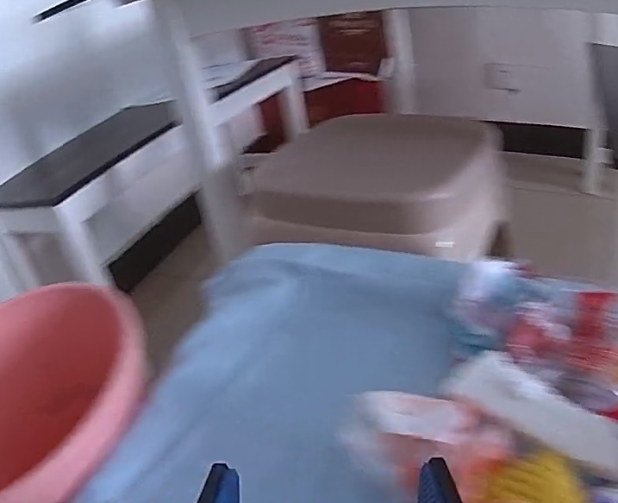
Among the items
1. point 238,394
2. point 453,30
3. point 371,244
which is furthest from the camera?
point 453,30

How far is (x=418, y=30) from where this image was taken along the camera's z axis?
1.674 meters

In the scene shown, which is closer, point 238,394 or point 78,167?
point 238,394

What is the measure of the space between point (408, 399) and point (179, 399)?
0.150 meters

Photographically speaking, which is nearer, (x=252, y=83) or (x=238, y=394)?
(x=238, y=394)

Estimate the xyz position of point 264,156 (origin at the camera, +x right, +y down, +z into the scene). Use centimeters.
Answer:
(-15.3, -32.7, 180.4)

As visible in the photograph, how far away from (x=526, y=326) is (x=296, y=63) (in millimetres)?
1357

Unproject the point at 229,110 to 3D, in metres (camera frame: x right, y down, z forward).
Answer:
(-0.191, -0.344, 1.253)

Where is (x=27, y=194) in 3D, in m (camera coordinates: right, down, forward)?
(-0.538, -0.127, 0.919)

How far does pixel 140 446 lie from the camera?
28.5cm

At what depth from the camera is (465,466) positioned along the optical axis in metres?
0.206

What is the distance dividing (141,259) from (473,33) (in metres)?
1.266

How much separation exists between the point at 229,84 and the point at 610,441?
4.082 ft

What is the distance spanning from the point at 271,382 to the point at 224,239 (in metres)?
0.533

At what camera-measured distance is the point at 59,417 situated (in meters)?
0.447

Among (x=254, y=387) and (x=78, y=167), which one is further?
(x=78, y=167)

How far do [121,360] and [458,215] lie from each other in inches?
15.27

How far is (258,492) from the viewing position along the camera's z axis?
0.252m

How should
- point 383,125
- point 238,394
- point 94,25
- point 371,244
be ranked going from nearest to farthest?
point 238,394 < point 371,244 < point 383,125 < point 94,25

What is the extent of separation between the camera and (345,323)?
0.347 meters

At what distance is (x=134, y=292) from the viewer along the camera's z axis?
4.723 ft

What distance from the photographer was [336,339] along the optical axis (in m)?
0.338

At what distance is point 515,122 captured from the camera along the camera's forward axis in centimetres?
170.7
